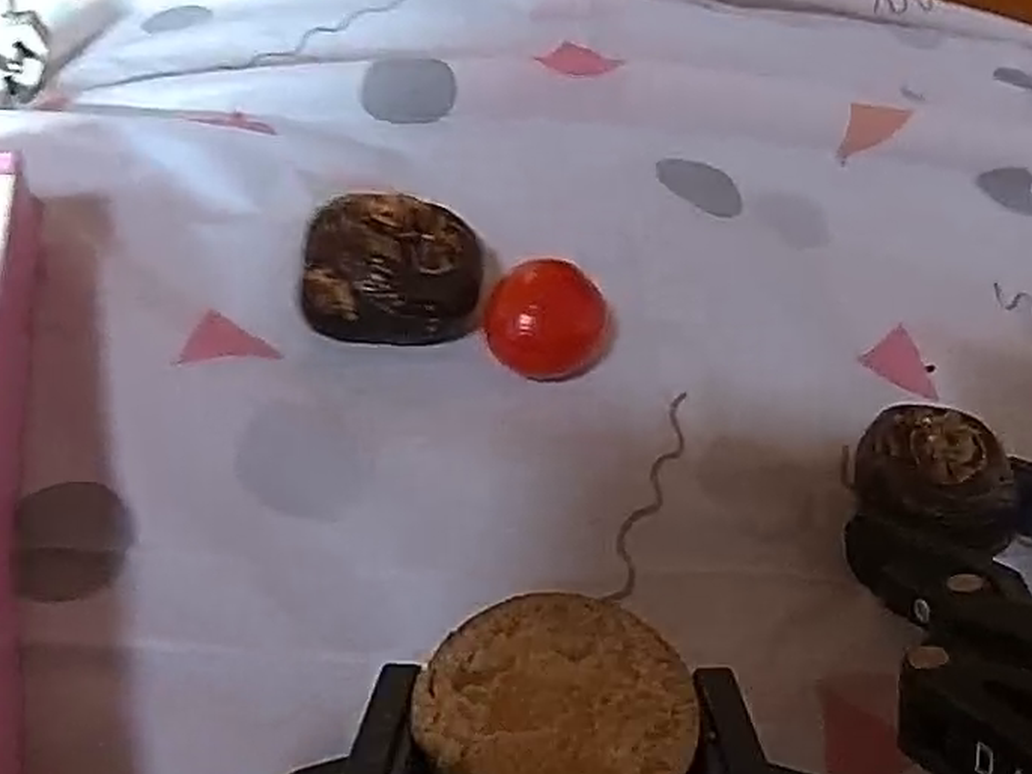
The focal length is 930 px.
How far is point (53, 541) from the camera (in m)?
0.164
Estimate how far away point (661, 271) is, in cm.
25.5
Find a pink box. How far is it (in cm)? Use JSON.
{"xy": [8, 454], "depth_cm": 16.4}
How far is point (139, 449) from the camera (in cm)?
18.4
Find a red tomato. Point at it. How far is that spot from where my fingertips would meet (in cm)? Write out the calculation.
Where the fingertips would meet: pixel (547, 689), depth ≈ 13.1 cm
Red tomato: pixel (549, 318), depth ≈ 21.0 cm
Forward = object depth − fingertip depth = 21.0 − 13.1 = 7.9 cm
Right of the fingertips ≈ 0.0 cm
Down from the fingertips ≈ -6.4 cm
Straight-line distance = √(forward² + right² + down²) = √(7.9² + 0.0² + (-6.4)²) = 10.2 cm
